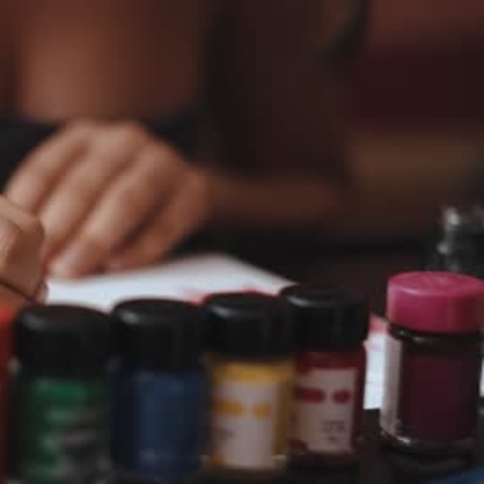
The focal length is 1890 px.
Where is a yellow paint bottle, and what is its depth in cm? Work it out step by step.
Location: (250, 384)
Opposite edges: (248, 473), (250, 294)
Size in the image = sqrt((250 - 248)^2 + (473 - 294)^2) = 179 px
True size ≈ 5.9 cm
Depth = focal length * true size / size in the image = 1890 * 5.9 / 179 = 62.3 cm
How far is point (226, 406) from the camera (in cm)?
61.7
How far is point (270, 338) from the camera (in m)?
0.62
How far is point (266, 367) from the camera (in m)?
0.62
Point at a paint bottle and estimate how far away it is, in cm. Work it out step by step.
Location: (327, 374)
Opposite edges: (325, 464), (329, 288)
Size in the image = sqrt((329 - 325)^2 + (464 - 288)^2) = 176 px
True size ≈ 6.0 cm
Depth = focal length * true size / size in the image = 1890 * 6.0 / 176 = 64.4 cm
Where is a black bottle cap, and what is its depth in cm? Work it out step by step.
Location: (160, 334)
Opposite edges: (116, 325), (206, 341)
Size in the image = sqrt((206 - 116)^2 + (341 - 325)^2) = 91 px
True size ≈ 2.9 cm
Depth = focal length * true size / size in the image = 1890 * 2.9 / 91 = 60.2 cm
